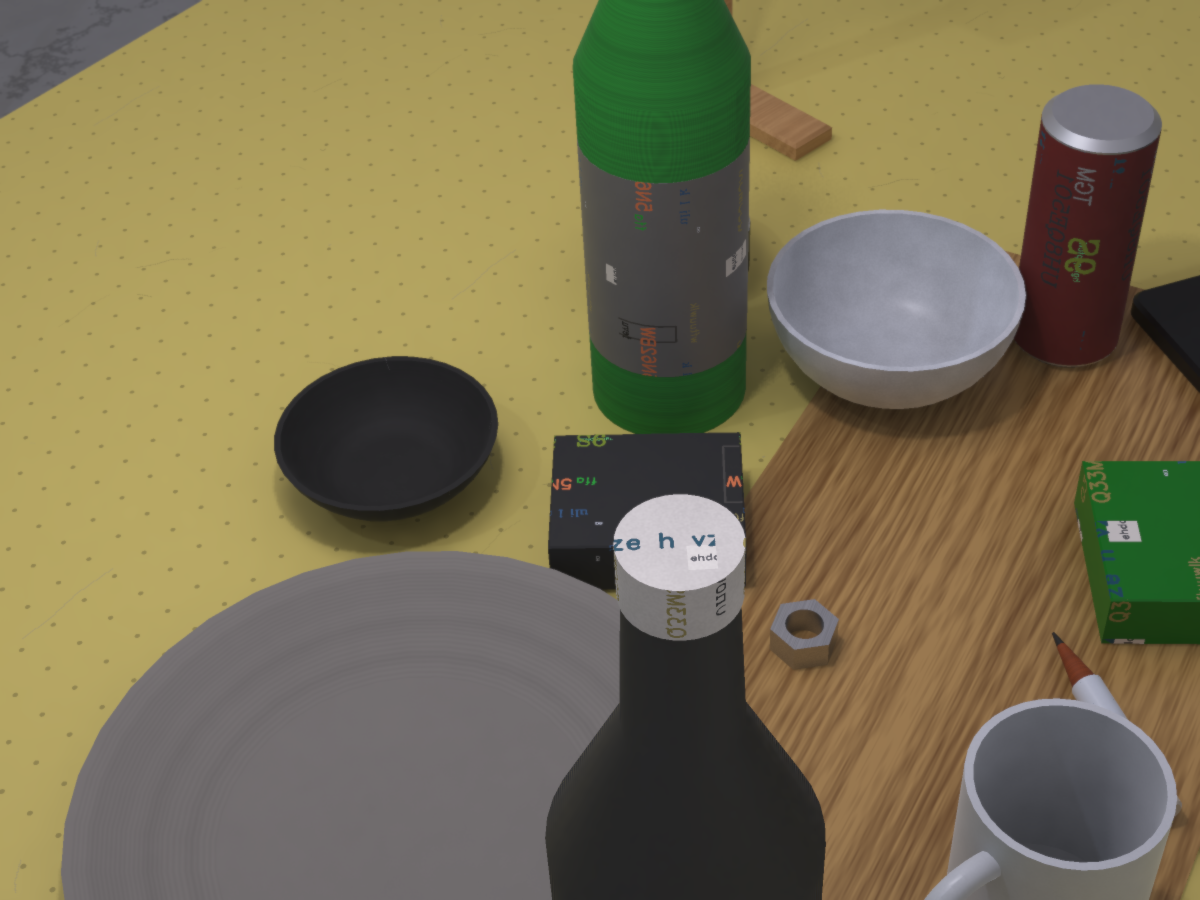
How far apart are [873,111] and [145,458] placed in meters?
0.470

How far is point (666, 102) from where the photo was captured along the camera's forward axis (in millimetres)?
744

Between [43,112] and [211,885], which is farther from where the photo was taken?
[43,112]

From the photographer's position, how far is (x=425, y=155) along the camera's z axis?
1054mm

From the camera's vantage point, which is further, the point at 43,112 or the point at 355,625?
the point at 43,112

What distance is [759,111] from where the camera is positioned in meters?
1.051

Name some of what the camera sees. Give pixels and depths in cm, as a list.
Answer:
- bowl [386,437]: 87.8 cm
- nut [808,621]: 77.8 cm

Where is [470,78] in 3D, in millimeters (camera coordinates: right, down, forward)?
(-79, -227, 1111)

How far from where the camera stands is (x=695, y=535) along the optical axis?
41.4cm

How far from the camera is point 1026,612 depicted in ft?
2.574

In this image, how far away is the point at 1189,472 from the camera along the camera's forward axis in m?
0.801

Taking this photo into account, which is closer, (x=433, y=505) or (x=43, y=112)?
(x=433, y=505)

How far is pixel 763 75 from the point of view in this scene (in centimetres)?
110.0

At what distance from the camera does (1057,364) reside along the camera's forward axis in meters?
0.891

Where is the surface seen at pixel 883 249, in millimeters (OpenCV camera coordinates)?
(144, -102, 920)

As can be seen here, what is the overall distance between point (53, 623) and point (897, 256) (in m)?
0.445

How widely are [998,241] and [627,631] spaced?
0.607 metres

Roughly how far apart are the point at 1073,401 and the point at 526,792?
0.341 metres
